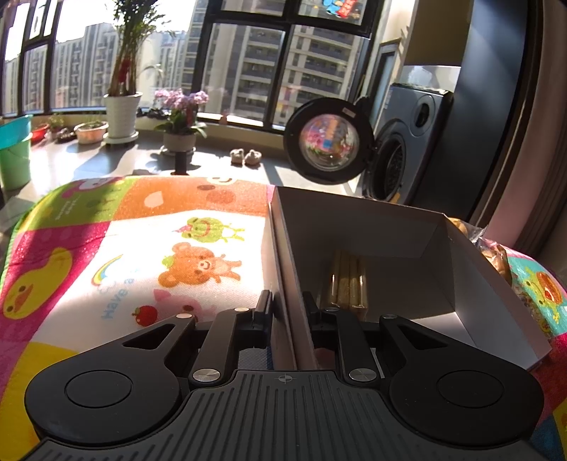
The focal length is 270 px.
how much deeper in the frame is the spot at pixel (409, 34) than the spot at pixel (417, 223)
Give it in cm.
82.0 cm
What is the depth value of the spot at pixel (437, 111) (cm)?
78.4 cm
What is the distance between the camera and the spot at pixel (305, 204) (cm)?
22.8 cm
Tell me if the spot at pixel (320, 212) is beyond 16 cm from the camera.
yes
Along the viewing direction, how far away is the spot at pixel (297, 225) (cm)?
23.5 cm
From the viewpoint of this shot, is the spot at pixel (95, 207) under 52 cm away?
yes
Find the distance between the spot at pixel (305, 204) and the spot at pixel (297, 225). Give it in cm.
2.0 cm
